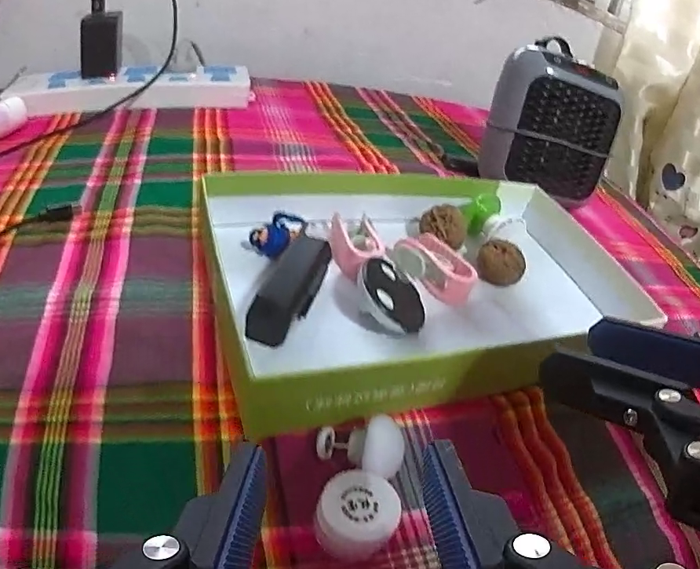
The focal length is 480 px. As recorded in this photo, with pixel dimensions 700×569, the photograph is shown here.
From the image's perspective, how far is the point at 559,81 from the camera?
0.33 metres

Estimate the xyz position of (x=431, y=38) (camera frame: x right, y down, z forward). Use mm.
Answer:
(114, -351, 619)

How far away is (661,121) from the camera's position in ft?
2.25

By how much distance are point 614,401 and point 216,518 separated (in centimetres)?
11.5

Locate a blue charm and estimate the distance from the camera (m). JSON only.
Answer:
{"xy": [272, 236], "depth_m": 0.249}

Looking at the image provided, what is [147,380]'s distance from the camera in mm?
182

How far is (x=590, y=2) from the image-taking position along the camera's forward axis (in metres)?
0.63

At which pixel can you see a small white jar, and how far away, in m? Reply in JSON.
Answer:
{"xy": [359, 512], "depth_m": 0.140}

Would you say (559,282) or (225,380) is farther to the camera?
(559,282)

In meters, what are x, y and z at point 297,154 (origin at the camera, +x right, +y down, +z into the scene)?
(-0.041, -0.103, 0.371)

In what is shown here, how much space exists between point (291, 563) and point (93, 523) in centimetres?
6.9

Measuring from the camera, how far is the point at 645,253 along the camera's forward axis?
0.39 metres

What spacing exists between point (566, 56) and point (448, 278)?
23.5 cm

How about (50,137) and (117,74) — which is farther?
(117,74)

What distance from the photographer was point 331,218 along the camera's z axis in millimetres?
295

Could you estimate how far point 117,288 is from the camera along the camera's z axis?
0.22m

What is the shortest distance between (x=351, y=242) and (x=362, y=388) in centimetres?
10.2

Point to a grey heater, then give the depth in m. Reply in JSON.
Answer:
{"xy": [552, 122], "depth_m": 0.346}

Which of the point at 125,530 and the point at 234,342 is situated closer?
the point at 125,530

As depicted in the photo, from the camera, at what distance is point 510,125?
0.35m

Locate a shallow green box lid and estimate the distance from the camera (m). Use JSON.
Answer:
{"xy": [383, 386], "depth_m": 0.174}

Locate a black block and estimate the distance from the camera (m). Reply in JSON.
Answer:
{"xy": [288, 287], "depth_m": 0.201}
